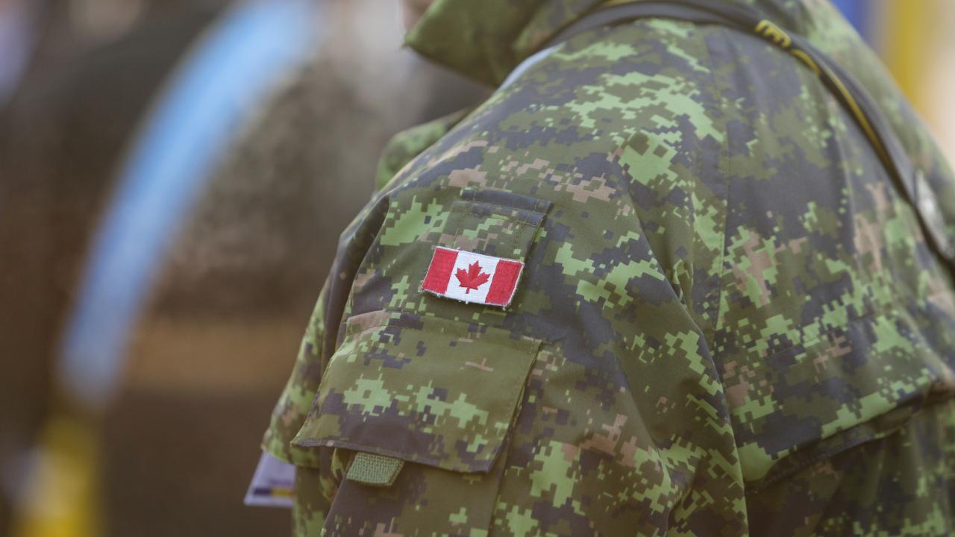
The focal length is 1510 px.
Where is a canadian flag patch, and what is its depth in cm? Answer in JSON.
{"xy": [471, 276], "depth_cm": 94.5}
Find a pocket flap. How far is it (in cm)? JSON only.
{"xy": [420, 390], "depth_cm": 93.3}
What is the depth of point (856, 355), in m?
1.00
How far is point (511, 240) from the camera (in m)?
0.95
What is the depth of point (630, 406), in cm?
92.5
